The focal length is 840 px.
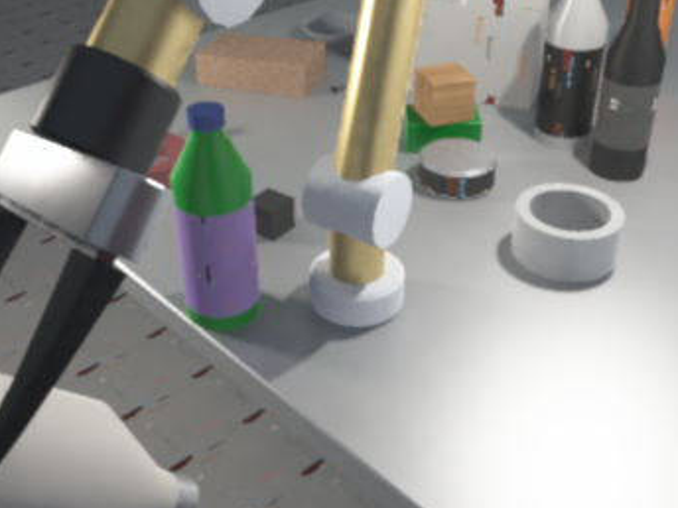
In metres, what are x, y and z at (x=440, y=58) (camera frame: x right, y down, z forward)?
(0.136, -0.262, 1.103)

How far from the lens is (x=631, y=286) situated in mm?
786

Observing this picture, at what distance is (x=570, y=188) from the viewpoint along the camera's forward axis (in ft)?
2.749

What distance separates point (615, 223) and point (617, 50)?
0.207 metres

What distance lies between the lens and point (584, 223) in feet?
2.779

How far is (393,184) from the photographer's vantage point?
0.678 m

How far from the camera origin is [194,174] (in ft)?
2.151

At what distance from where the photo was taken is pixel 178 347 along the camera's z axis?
1722 mm

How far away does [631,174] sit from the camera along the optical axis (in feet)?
3.073

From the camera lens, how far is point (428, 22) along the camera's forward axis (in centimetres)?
108.2

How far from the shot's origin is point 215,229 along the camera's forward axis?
67.5 cm

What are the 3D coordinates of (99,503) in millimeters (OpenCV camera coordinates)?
(-121, 125, 434)

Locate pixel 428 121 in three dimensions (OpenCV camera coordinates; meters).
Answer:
(0.105, -0.157, 0.973)
